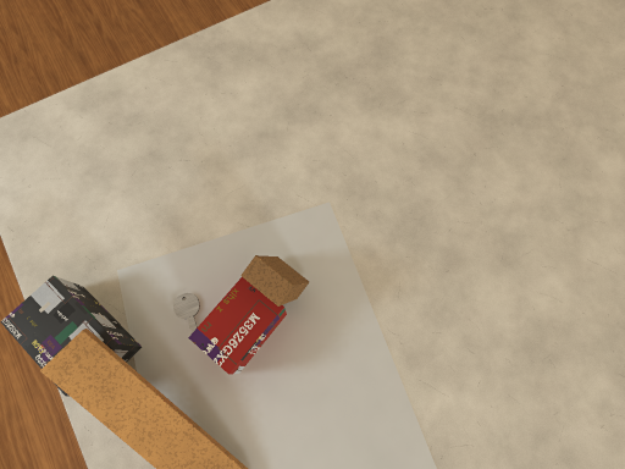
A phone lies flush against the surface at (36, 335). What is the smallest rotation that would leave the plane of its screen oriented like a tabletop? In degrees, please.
0 degrees.

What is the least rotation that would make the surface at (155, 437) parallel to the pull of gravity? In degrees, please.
72 degrees.

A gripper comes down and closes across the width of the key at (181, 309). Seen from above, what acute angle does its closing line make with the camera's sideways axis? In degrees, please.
25 degrees.

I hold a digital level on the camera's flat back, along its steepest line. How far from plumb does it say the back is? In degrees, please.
71 degrees.

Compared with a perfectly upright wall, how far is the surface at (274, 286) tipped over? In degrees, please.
71 degrees.

